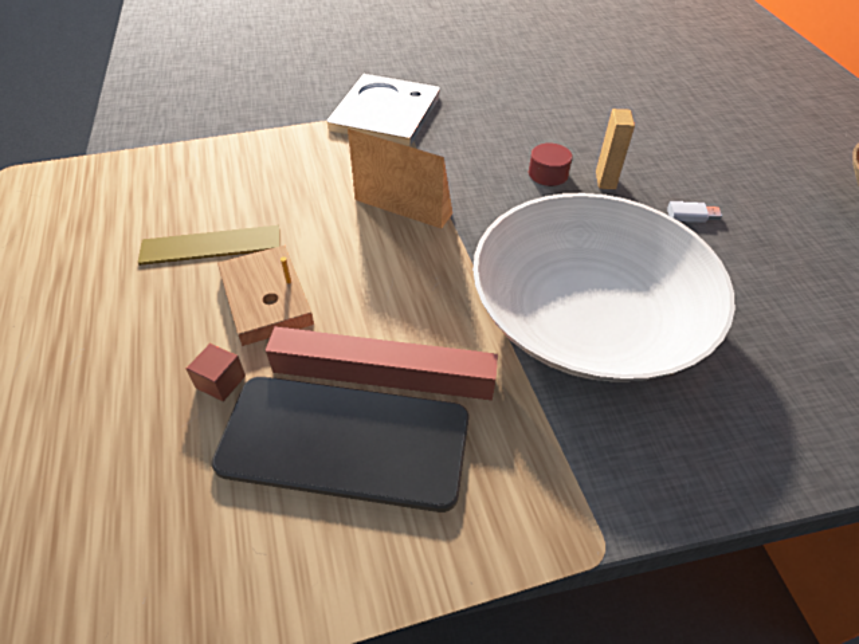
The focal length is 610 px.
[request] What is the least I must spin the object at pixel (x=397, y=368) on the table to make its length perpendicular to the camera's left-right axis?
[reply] 83 deg
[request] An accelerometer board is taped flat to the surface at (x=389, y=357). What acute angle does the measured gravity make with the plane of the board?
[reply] 90 deg
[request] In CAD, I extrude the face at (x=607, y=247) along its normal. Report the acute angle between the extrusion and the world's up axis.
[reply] 34 deg
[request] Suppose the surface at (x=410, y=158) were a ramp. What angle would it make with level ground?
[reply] 90 deg
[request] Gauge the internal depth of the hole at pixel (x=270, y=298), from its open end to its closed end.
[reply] 0.3 inches
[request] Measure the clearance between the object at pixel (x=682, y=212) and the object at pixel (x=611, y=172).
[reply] 1.8 inches
